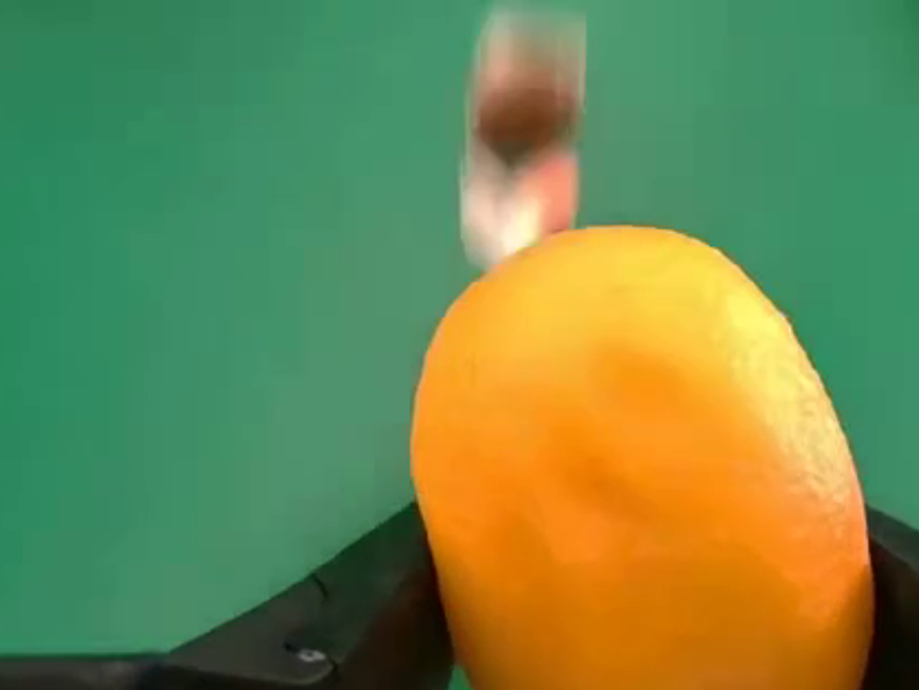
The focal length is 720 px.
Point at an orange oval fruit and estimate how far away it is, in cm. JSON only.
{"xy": [640, 508], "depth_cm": 7.5}
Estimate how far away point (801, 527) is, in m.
0.076
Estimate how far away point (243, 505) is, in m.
0.156
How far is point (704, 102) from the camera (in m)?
0.188
